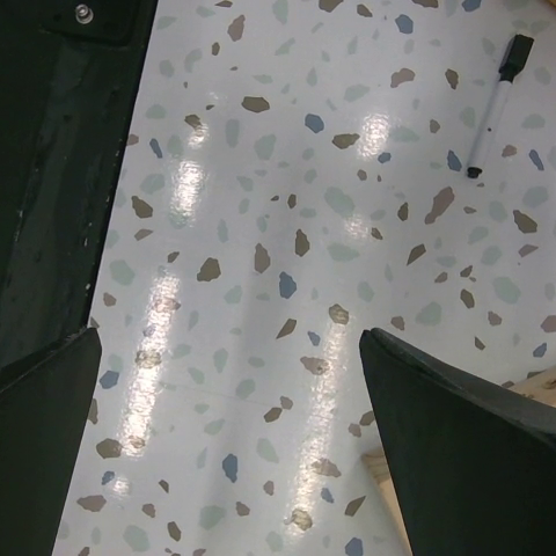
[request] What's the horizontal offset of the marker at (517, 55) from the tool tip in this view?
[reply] Right: 20.1 cm
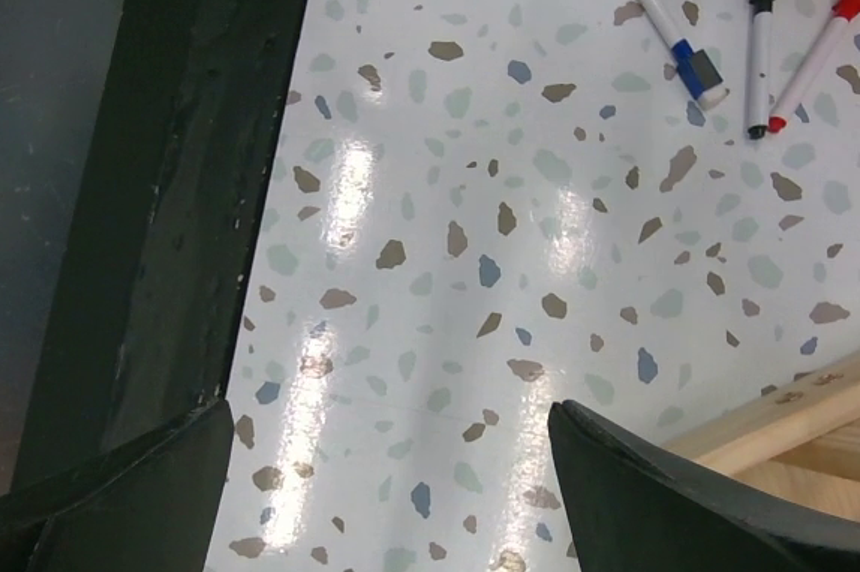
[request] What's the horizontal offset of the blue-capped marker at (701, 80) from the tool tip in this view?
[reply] Right: 17.4 cm
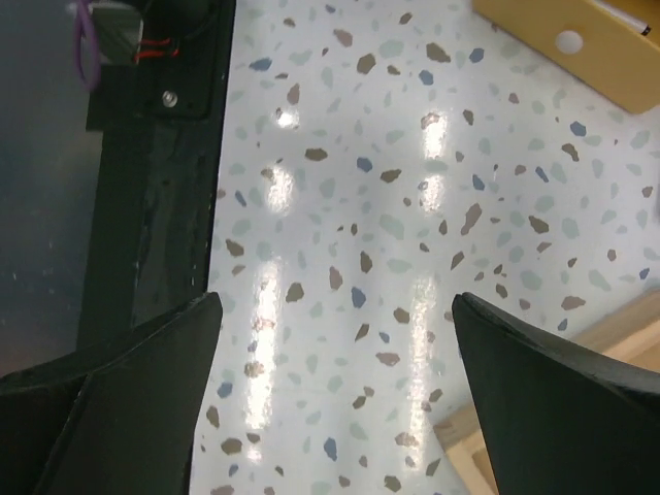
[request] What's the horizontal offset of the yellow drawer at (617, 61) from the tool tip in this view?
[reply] Right: 22.6 cm
